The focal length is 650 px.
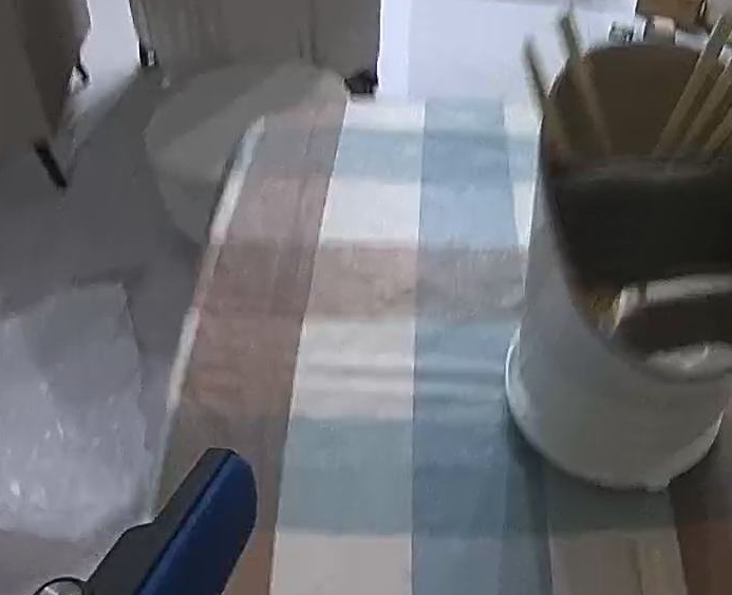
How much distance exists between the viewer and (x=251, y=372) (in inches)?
13.65

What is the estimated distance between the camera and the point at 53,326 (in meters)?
0.801

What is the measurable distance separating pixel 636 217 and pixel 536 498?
0.464ft

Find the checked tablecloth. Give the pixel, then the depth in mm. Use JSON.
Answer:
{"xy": [390, 573], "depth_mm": 272}

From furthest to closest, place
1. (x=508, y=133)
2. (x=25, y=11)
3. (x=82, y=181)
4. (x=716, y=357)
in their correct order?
(x=82, y=181) > (x=25, y=11) > (x=508, y=133) > (x=716, y=357)

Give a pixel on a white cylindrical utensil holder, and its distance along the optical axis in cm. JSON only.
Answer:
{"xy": [638, 349], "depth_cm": 22.5}

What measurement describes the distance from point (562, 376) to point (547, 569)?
0.308ft

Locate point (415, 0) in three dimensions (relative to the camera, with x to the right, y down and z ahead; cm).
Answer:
(9.6, -70.3, 143.5)

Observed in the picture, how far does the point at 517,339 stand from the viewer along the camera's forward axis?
12.74 inches

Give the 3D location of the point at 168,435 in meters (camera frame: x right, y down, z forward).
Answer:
(-0.104, 0.070, 0.323)

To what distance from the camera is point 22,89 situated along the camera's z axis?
0.842 meters

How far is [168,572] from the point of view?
0.273 ft

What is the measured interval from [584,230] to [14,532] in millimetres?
687

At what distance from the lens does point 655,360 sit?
8.53 inches

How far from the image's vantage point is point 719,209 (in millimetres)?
231

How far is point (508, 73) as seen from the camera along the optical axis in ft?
3.934

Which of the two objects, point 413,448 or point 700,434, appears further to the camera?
point 413,448

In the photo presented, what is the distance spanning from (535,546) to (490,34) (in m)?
1.253

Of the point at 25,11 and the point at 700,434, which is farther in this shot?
the point at 25,11
